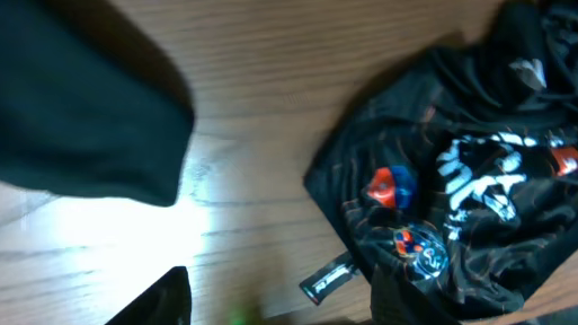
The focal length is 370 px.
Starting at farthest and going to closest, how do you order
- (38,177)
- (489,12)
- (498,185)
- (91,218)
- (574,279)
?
(574,279), (498,185), (489,12), (91,218), (38,177)

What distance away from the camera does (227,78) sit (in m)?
0.234

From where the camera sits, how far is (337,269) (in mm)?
316

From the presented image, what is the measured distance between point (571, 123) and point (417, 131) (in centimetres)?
12.4

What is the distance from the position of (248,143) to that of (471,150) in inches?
6.63

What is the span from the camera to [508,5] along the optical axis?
263 mm

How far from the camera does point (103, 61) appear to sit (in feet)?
0.687

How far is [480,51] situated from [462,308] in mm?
244

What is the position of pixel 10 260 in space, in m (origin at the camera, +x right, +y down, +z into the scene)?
(-0.188, 0.066, 0.239)

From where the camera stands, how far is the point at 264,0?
223 millimetres

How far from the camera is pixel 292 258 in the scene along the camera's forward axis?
0.987 ft

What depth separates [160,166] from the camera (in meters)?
0.237

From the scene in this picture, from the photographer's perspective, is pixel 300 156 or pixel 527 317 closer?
pixel 300 156

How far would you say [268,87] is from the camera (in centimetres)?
24.4

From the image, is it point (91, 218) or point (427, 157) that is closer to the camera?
point (91, 218)

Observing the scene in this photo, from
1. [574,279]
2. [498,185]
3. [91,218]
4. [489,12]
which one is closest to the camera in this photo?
[91,218]

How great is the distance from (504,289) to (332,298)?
0.171 meters

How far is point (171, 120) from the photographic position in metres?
0.230

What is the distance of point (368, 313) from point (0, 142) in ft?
1.052

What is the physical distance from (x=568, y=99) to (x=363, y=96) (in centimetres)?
15.7

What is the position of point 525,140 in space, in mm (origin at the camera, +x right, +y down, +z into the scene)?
(179, -17, 280)

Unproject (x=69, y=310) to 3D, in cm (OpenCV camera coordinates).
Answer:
(-16.3, 11.0, 26.4)
